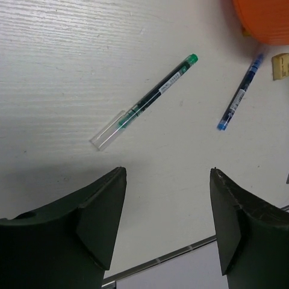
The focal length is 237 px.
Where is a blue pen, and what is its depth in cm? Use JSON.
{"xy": [240, 91], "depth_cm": 30.3}
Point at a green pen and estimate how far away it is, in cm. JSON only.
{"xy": [144, 102], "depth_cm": 23.5}
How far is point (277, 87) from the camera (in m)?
0.35
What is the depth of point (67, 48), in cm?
19.2
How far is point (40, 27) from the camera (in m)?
0.18
